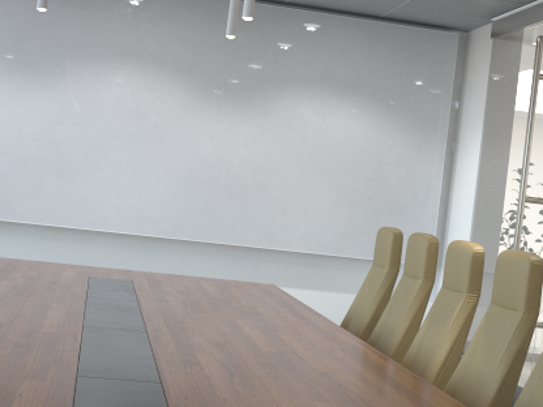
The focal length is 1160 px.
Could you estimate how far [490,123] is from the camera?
1109 centimetres

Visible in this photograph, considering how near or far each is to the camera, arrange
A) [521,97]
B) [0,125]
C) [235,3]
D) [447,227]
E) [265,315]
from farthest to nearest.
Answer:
[447,227] → [0,125] → [521,97] → [235,3] → [265,315]

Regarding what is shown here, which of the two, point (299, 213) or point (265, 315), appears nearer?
point (265, 315)

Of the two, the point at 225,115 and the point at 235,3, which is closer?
the point at 235,3

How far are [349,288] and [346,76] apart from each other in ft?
7.32

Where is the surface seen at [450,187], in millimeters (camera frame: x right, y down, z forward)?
(1913, -174, 12233)

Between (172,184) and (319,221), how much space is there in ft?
5.03

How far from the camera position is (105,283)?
22.6 ft

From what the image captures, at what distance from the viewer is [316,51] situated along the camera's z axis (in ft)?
38.9

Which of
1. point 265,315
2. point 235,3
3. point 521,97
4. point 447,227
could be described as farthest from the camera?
point 447,227

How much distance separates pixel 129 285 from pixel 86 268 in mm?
988

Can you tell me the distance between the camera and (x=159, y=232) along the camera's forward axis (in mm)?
11678

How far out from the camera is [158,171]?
11.7 meters

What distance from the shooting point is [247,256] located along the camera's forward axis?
39.4ft

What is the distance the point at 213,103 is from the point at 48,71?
1627 mm

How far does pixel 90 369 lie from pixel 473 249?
251 centimetres

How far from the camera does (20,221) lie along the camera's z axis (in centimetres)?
1149

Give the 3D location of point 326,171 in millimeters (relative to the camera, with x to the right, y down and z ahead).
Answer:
(574, -329, 11912)

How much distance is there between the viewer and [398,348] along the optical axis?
644 centimetres

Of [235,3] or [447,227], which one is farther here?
[447,227]

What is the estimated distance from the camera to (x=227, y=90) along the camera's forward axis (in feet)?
38.5

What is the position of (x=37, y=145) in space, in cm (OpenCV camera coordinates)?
(-227, -57, 1149)

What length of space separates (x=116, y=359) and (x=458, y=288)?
2.28 m
